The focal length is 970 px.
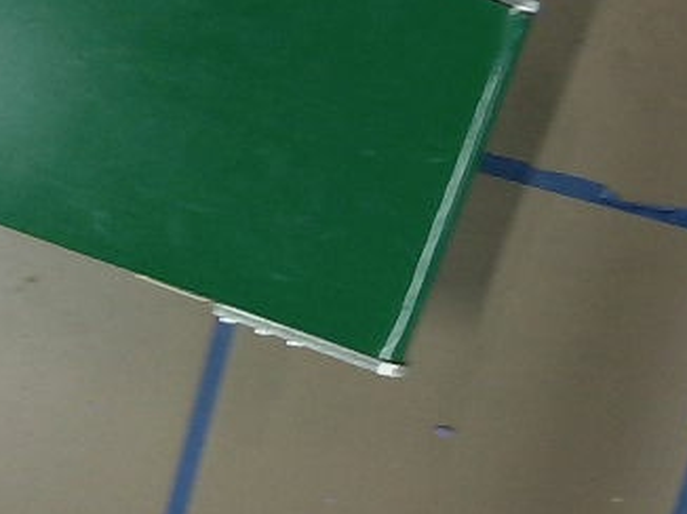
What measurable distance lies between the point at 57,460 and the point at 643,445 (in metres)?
0.284

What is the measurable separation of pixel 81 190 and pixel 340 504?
0.674 feet

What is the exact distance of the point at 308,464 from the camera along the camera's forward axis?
484mm

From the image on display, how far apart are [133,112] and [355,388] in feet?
0.577

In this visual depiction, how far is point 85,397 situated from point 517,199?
8.91 inches

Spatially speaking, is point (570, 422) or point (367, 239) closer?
point (367, 239)

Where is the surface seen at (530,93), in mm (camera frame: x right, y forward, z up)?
(86, 441, 75)

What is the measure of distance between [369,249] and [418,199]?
28 mm

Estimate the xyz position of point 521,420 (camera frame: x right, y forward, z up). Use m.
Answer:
(0.086, 0.477, -0.079)

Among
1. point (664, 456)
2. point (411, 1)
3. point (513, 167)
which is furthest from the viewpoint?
point (664, 456)

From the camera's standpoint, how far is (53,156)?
38.3 centimetres

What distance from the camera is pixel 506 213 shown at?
0.454m

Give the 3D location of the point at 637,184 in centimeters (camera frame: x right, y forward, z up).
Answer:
(13.8, 45.0, 3.4)

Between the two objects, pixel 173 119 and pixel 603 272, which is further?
pixel 603 272

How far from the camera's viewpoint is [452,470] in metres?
0.483

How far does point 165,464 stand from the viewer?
0.485 metres

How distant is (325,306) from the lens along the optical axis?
392 mm

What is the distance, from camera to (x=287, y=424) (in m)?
0.479

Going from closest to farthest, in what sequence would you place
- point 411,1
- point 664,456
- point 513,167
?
point 411,1, point 513,167, point 664,456

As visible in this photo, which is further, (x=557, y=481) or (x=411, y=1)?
(x=557, y=481)

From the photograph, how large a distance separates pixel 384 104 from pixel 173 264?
105 mm

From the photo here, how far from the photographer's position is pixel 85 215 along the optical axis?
38.8cm

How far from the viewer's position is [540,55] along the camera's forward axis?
1.435 feet
